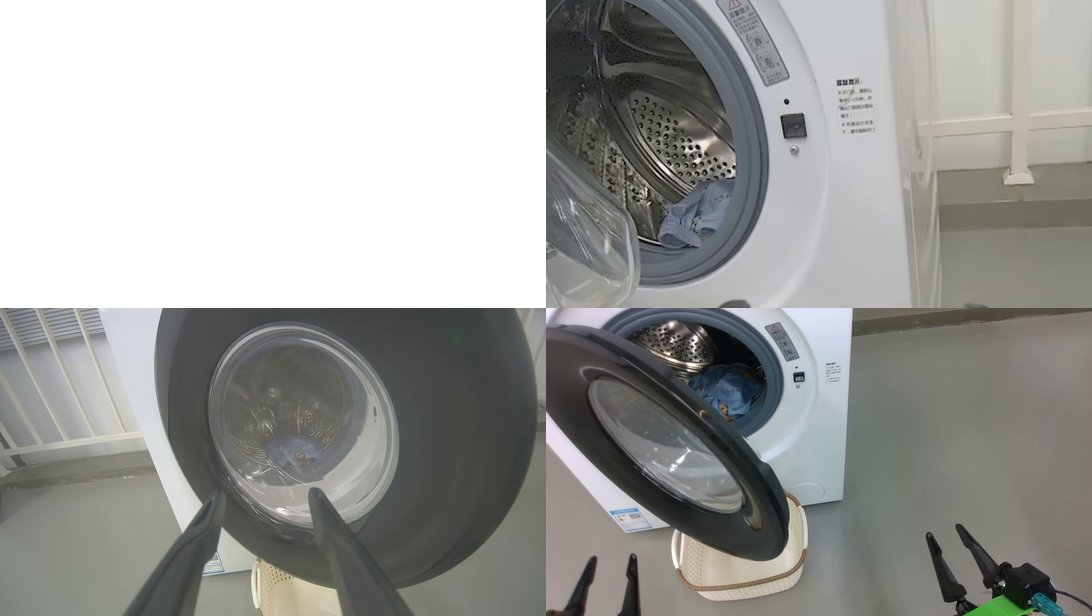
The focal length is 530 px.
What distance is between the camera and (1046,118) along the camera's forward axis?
1.141m

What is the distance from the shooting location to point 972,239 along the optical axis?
1.167 metres

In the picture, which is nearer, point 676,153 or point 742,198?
point 742,198

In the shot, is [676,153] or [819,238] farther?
[676,153]

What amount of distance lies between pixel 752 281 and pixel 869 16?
28.6 cm

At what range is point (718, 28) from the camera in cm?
46.2

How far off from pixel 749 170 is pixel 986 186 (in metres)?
0.839

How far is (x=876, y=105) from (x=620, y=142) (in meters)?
0.523

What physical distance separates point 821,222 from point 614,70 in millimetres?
478

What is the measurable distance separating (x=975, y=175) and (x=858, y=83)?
89.5cm

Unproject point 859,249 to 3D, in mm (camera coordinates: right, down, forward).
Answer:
(38, 88, 476)

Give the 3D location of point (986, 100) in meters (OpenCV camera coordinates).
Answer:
(0.378, -0.117, 1.194)

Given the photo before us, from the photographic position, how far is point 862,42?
1.379 feet

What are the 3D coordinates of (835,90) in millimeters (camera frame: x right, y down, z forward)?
(15, -49, 437)

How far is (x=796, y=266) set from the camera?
514 millimetres

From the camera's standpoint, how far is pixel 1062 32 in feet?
3.748

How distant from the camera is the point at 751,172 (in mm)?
492

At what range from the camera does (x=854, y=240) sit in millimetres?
475

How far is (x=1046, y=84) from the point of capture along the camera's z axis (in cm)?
117.9

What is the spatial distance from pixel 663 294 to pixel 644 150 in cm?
31.8

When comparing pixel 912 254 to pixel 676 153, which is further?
pixel 676 153
